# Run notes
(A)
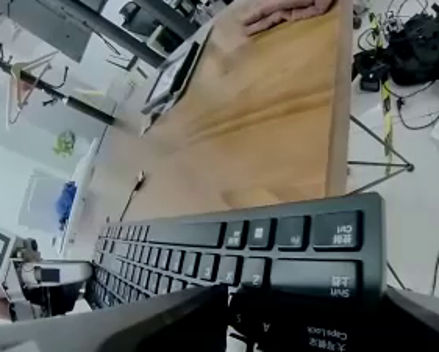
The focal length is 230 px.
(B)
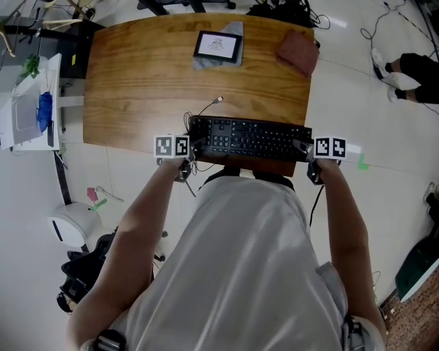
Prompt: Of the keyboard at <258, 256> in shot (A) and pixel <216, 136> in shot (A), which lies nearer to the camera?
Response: The keyboard at <258, 256> in shot (A).

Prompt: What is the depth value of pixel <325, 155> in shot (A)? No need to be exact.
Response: Its depth is about 13cm.

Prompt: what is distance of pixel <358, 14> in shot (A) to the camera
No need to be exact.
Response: Depth: 106cm.

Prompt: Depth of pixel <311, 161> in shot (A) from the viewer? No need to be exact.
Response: Somewhere near 14cm.

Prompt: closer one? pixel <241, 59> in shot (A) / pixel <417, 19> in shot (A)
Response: Closer: pixel <241, 59> in shot (A)

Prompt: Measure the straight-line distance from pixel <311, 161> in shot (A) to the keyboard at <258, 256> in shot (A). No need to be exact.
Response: It comes to 7cm.

